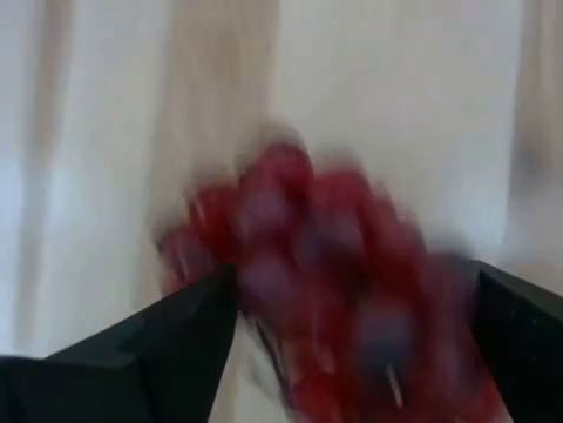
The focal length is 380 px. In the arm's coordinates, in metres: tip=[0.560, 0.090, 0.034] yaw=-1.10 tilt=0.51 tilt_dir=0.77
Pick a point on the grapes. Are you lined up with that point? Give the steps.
Grapes: at (323, 293)
Spot straight below the gripper: (351, 279)
Offset right in the picture ≈ -0.007 m
Offset up in the picture ≈ -0.003 m
Picture right, in the arm's axes = (cos(yaw), sin(yaw)) = (cos(-1.10), sin(-1.10)) = (0.454, -0.891)
Picture up, in the arm's axes = (-sin(yaw), cos(yaw)) = (0.891, 0.454)
Move = offset right × picture right + offset up × picture up = -0.007 × (0.454, -0.891) + (-0.003) × (0.891, 0.454) = (-0.006, 0.005) m
Goal = tip + move = (0.560, 0.090) + (-0.006, 0.005) = (0.554, 0.095) m
Length of the move = √((-0.006)² + 0.005²) = 0.008 m
Lined up (within 0.02 m)? 0.008 < 0.02, so yes
